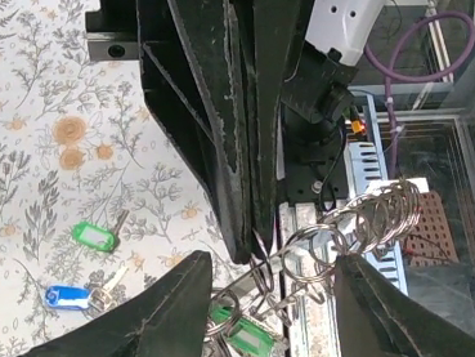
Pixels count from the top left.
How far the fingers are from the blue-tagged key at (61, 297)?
about 17.0 in
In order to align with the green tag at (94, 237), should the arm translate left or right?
left
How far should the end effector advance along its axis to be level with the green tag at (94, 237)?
about 9.4 in
